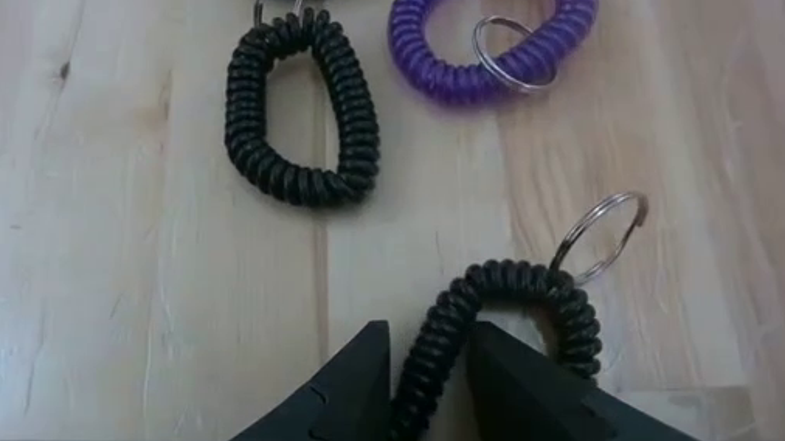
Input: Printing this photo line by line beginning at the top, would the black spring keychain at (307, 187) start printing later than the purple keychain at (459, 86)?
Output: Yes.
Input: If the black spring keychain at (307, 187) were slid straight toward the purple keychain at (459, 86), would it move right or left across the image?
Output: Right.
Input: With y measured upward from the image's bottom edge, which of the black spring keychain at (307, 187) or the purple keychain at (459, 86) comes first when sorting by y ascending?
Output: The black spring keychain.
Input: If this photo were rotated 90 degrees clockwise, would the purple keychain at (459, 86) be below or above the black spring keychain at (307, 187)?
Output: Below.
